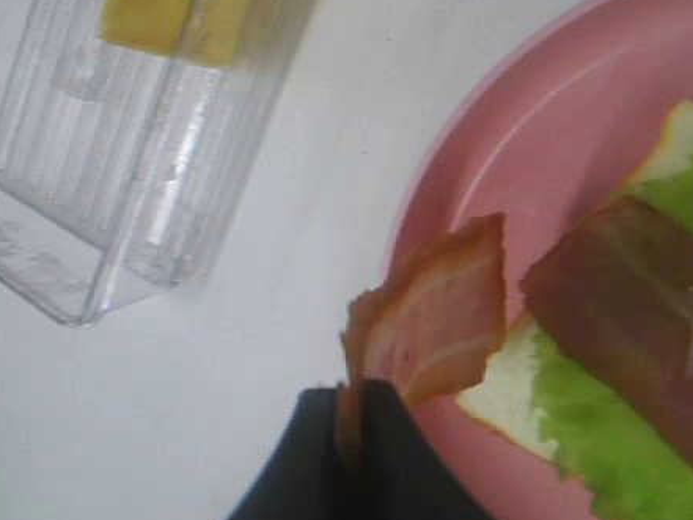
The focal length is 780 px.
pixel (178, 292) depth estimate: 0.315 metres
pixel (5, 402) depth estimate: 0.361 metres
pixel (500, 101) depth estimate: 0.228 metres
